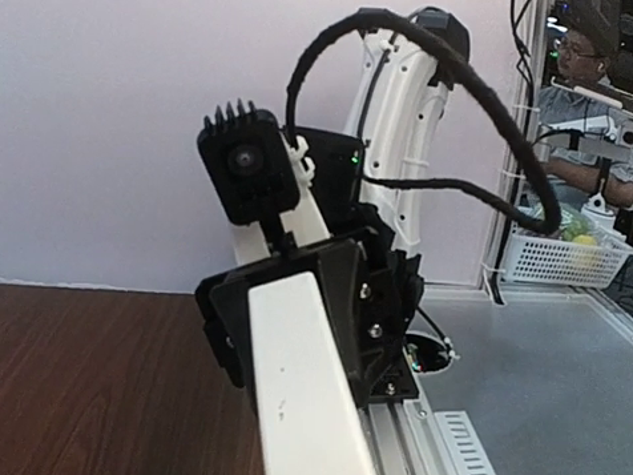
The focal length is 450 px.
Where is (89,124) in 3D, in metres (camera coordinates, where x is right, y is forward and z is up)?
(-0.363, 0.646, 0.188)

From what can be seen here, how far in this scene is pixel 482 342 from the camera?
1.972ft

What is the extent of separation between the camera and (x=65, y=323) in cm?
56.2

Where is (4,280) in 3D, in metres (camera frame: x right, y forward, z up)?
(-0.598, 0.714, -0.069)

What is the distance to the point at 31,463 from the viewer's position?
32.5 cm

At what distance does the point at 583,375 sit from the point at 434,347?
221 mm

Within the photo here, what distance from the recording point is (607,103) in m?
0.518

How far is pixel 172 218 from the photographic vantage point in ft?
2.307

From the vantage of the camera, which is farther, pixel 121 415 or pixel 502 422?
pixel 502 422

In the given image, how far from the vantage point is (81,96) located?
631mm

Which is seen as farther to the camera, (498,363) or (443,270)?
(443,270)

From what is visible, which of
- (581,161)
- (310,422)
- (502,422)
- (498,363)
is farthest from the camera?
(581,161)

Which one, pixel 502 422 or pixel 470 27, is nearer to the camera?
pixel 502 422

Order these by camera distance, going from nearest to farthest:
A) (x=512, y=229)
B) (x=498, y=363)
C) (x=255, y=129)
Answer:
1. (x=255, y=129)
2. (x=498, y=363)
3. (x=512, y=229)

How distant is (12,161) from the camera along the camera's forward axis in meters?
0.650

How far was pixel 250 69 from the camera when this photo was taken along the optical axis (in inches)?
25.05

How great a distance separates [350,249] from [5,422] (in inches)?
16.67

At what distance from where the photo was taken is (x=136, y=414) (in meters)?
0.417

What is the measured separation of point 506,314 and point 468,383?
0.222 meters

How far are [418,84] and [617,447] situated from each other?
1.472 feet

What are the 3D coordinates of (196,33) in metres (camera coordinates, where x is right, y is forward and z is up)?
(-0.179, 0.613, 0.308)

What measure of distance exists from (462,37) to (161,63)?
448 millimetres

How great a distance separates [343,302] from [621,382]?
564mm
